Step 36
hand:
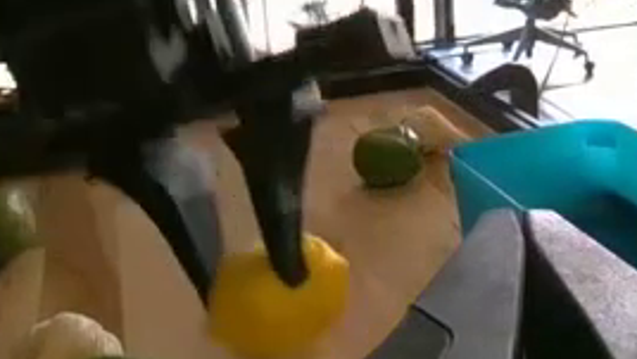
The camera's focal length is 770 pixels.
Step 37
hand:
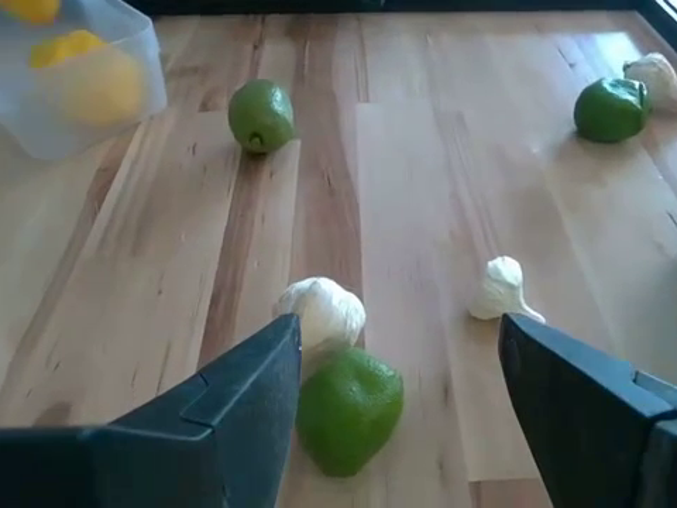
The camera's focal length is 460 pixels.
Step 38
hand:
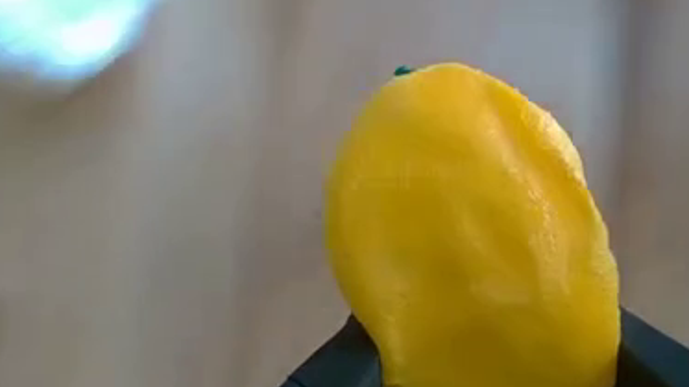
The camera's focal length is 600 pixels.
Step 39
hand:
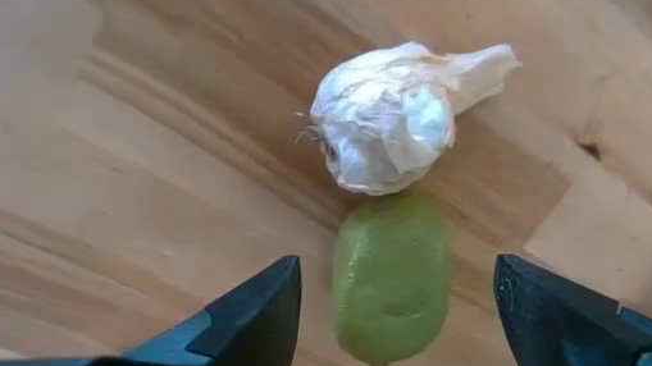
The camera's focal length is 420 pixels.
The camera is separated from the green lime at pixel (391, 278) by 12.7 cm.
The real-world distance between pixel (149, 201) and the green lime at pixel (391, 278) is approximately 9.0 cm.
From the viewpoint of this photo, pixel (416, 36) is 14.2 cm away.
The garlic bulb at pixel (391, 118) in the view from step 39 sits 11.0 cm from the camera.
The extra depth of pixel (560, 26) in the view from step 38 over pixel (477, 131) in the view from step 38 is 8.0 cm.
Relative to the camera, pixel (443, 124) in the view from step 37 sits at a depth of 36.3 cm.
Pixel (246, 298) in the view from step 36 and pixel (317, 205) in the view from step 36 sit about 24.0 cm from each other.
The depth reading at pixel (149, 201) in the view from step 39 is 15.4 cm.
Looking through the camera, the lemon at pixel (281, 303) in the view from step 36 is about 33.2 cm away.
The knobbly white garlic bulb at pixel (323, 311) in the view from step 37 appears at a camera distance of 21.4 cm.
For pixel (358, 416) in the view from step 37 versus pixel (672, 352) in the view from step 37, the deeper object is pixel (672, 352) in the view from step 37.
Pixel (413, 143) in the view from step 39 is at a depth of 10.9 cm.
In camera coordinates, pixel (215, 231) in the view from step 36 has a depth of 35.8 cm.
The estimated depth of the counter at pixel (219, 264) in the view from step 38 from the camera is 17.0 cm.
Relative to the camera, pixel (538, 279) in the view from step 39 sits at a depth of 8.3 cm.
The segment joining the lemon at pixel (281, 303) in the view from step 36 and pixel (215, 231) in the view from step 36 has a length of 4.9 cm.
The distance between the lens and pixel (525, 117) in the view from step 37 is 36.7 cm.
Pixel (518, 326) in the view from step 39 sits 8.7 cm from the camera.
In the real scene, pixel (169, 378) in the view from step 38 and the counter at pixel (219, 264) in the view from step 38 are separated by 3.3 cm, point to point.
